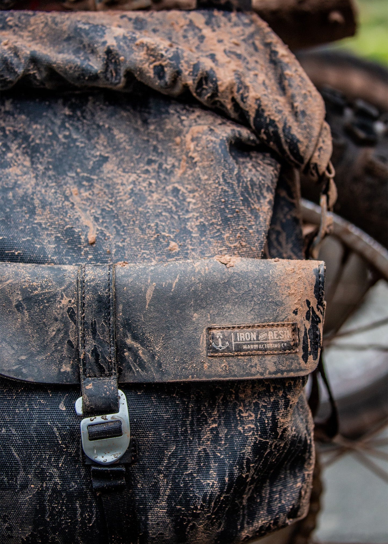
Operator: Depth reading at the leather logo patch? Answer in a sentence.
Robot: The camera is 496 millimeters from the leather logo patch.
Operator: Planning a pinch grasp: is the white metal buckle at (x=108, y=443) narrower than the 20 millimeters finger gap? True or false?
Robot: False.
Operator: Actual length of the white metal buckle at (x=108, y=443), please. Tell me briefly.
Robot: 51 millimeters end to end.
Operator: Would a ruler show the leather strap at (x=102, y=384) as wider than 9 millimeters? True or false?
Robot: True.
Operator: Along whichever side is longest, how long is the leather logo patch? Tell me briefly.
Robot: Roughly 61 millimeters at its longest.
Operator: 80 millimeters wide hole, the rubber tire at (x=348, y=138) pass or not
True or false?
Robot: False.
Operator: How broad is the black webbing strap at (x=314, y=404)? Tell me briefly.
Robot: Approximately 23 millimeters.
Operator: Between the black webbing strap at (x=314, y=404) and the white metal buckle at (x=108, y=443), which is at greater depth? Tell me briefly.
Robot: Looks like the black webbing strap.
